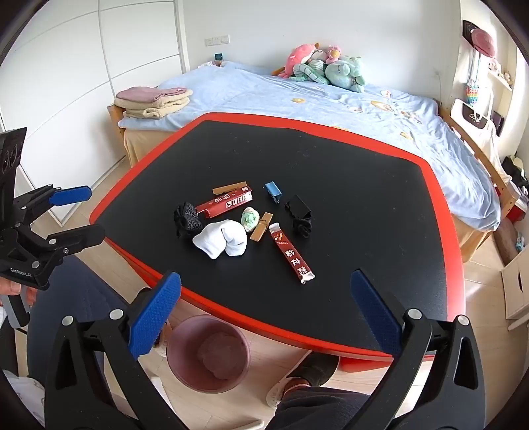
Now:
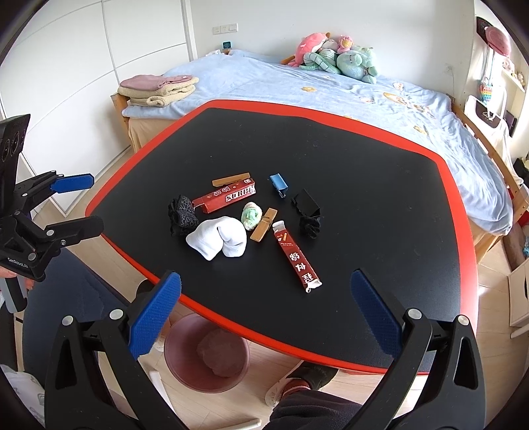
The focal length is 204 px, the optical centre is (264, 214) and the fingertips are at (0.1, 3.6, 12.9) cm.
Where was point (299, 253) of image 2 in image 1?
[293, 250]
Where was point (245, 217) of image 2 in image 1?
[244, 220]
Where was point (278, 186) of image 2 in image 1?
[273, 193]
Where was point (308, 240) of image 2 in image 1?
[301, 239]
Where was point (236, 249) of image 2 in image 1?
[238, 248]
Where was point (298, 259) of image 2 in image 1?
[293, 255]
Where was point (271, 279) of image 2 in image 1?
[269, 274]
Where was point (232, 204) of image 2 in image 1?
[232, 210]
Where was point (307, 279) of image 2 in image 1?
[301, 272]
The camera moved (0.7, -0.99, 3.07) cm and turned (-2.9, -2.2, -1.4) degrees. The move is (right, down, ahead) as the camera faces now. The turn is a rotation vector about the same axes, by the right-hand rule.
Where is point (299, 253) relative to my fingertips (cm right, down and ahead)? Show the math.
Match in image 1: (293, 250)
Lens distortion: small
Corrected for the turn = (293, 250) rotated by (2.9, 2.2, 1.4) degrees = (300, 240)
Parallax in y = 240 - 253 = -13 px
Pixels from centre = 240 - 214 = 26 px
Depth = (focal length * move down - pixels from centre * move ahead) / parallax = (204 * (-0.99) - 26 * 3.07) / (-13) = (-201.96 - 79.82) / (-13) = -281.78 / (-13) = 21.7 cm
Right of the camera = (x - centre x) * depth / focal length = (299 - 264) * 21.7 / 204 = 3.7 cm
Down from the camera = (y - centre y) * depth / focal length = (253 - 214) * 21.7 / 204 = 4.1 cm
Offset = (right, down, depth) - fingertips = (3.7, 4.1, 21.7) - (0.1, 3.6, 12.9) = (3.6, 0.5, 8.8) cm
Between the fingers? no
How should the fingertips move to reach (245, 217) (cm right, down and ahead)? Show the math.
Match in image 1: (244, 220)
Lens distortion: small
Corrected for the turn = (244, 220) rotated by (2.9, 2.2, 1.4) degrees = (252, 209)
Parallax in y = 209 - 217 = -8 px, too small to triangulate
Depth: about 25.5 cm
Right of the camera = (x - centre x) * depth / focal length = (245 - 264) * 25.5 / 204 = -2.4 cm
Down from the camera = (y - centre y) * depth / focal length = (217 - 214) * 25.5 / 204 = 0.4 cm
Offset = (right, down, depth) - fingertips = (-2.4, 0.4, 25.5) - (0.1, 3.6, 12.9) = (-2.5, -3.2, 12.6) cm
Between the fingers? no
